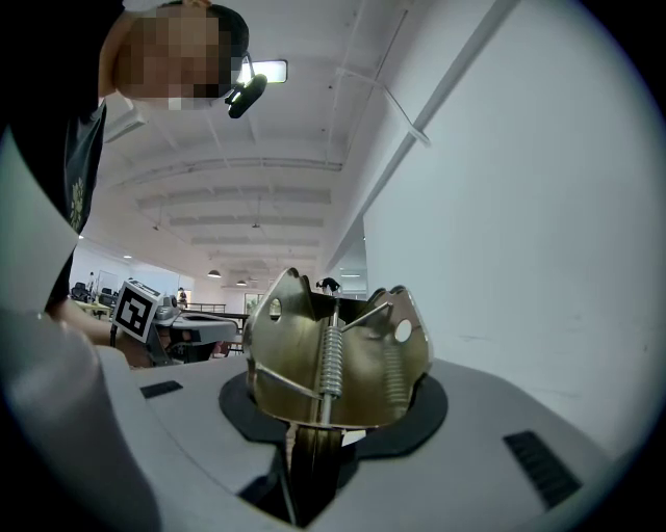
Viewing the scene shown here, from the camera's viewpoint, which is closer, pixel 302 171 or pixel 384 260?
pixel 384 260

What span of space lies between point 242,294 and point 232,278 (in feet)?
2.618

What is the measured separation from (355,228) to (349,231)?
12.6cm

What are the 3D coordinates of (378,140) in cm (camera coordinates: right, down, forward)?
(40.9, -116.5, 122.6)

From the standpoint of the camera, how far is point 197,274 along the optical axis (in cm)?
512.1

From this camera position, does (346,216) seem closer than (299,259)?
Yes

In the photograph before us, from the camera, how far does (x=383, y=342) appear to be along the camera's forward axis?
0.096 metres

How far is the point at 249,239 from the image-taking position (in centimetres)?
528.1

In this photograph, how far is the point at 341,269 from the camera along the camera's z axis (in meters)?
5.454

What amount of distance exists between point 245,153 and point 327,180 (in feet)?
5.571

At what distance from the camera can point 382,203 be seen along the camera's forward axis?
4.129ft

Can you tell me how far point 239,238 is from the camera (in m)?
5.189

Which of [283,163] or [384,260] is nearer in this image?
[384,260]

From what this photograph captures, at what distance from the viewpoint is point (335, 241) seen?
299.5 centimetres

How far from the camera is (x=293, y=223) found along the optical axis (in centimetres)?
466.6

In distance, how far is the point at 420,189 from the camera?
2.560ft

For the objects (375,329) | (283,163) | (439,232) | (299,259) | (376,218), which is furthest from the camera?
(299,259)

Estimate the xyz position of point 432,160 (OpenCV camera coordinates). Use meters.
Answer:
(0.521, -0.553, 0.665)

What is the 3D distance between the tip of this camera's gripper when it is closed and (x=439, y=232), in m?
0.785

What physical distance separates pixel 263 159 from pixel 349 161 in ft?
4.539

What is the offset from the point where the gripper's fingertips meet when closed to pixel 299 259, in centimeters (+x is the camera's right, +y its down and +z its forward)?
(-142.8, -22.4, 604.2)

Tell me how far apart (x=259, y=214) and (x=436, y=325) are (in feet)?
15.622

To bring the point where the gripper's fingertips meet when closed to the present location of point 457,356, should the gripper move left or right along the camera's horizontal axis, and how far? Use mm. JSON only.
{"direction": "right", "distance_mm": 520}

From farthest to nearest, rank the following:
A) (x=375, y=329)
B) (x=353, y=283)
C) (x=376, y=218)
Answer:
(x=353, y=283), (x=376, y=218), (x=375, y=329)

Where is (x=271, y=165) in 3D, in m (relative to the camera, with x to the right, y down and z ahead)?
(-1.074, -1.647, 2.264)

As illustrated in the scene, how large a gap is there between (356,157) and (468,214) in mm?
1794

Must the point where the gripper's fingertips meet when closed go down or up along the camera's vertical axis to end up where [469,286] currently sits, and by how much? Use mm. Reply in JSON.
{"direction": "down", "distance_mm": 36}
